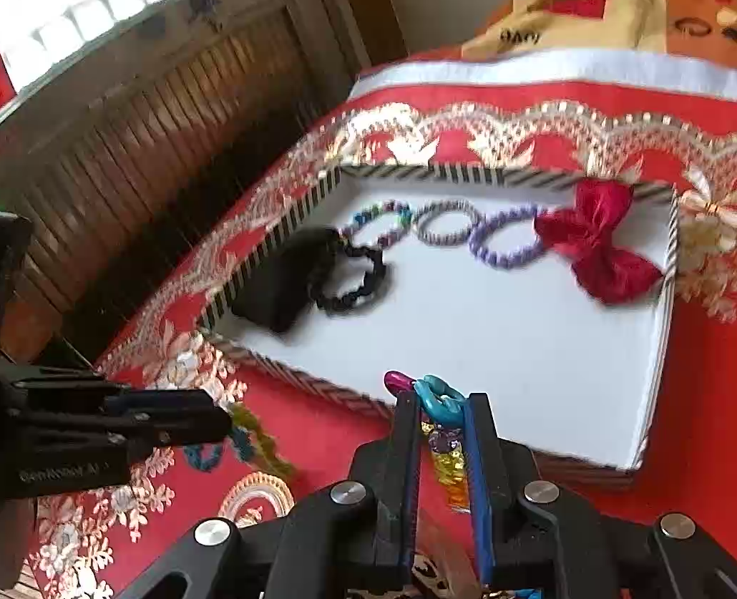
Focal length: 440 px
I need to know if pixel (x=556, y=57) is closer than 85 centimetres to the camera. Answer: Yes.
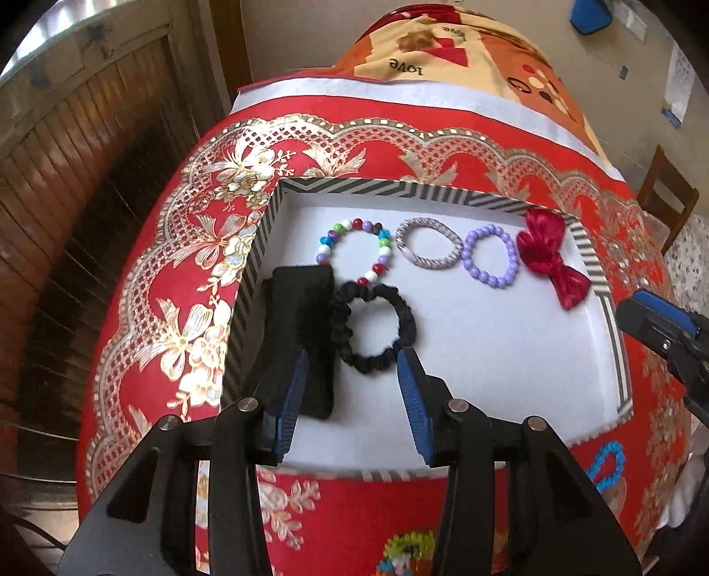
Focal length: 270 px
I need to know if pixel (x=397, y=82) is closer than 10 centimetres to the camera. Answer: No.
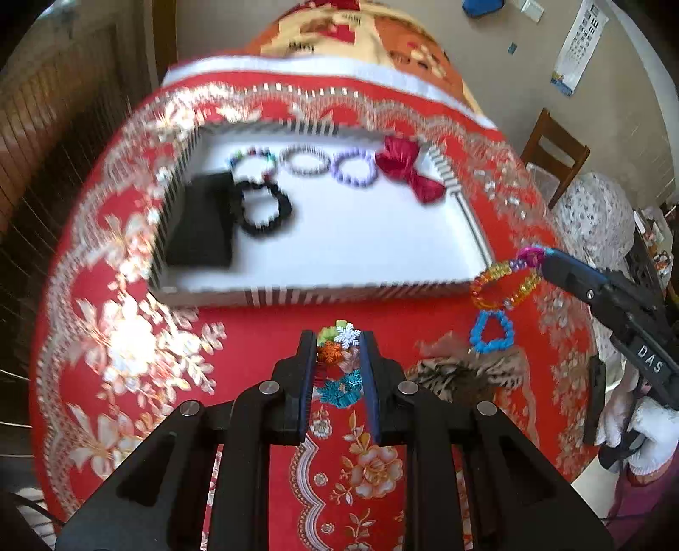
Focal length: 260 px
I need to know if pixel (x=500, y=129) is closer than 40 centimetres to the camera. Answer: No.
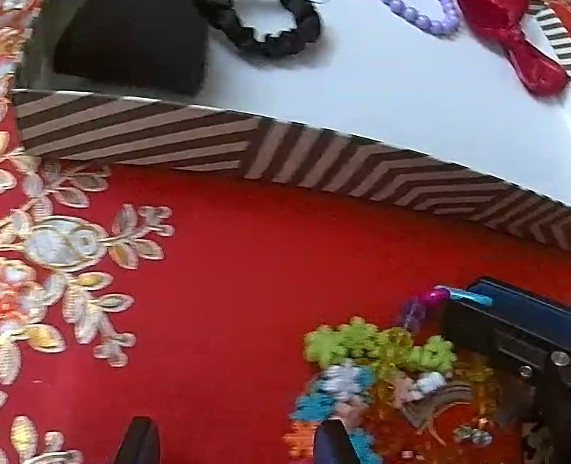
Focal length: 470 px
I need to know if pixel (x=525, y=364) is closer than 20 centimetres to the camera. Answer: Yes.
